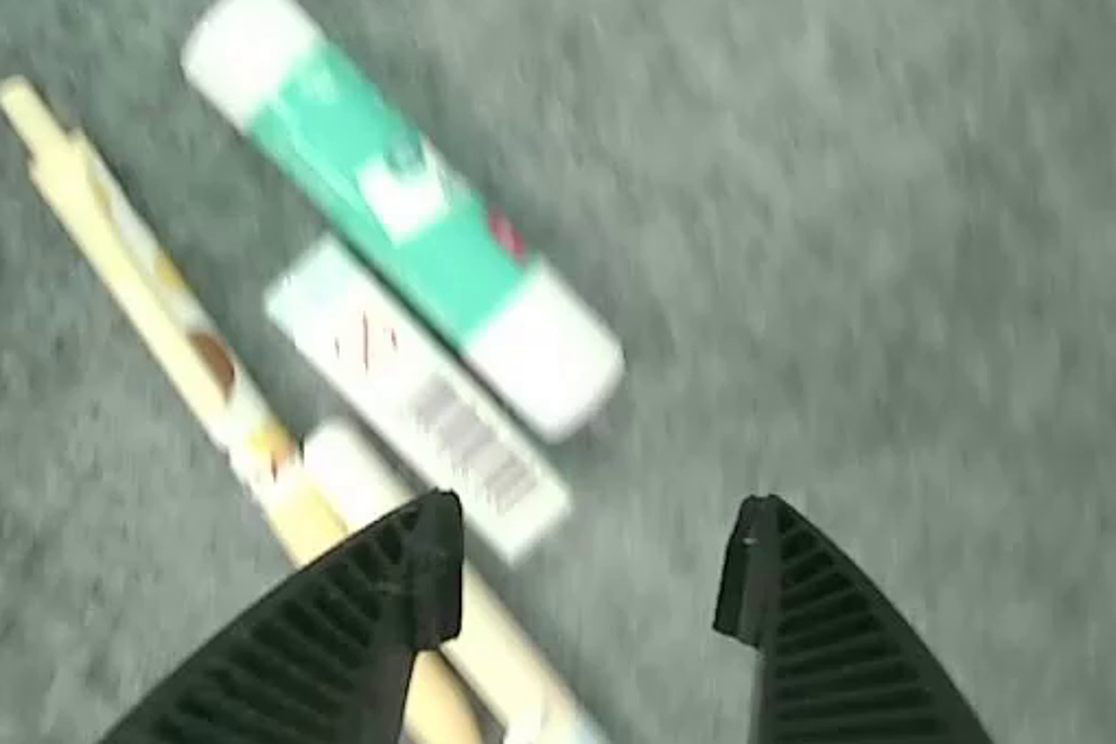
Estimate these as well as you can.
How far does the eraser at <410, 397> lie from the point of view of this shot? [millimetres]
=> Approximately 166 millimetres.
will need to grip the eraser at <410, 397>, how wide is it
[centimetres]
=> Approximately 1.8 centimetres.
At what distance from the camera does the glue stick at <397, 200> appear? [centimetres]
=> Approximately 15.9 centimetres.
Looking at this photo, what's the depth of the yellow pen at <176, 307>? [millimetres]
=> Approximately 167 millimetres.
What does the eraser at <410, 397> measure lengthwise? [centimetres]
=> Approximately 6.7 centimetres.
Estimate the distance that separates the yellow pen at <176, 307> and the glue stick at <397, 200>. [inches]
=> Approximately 1.7 inches.
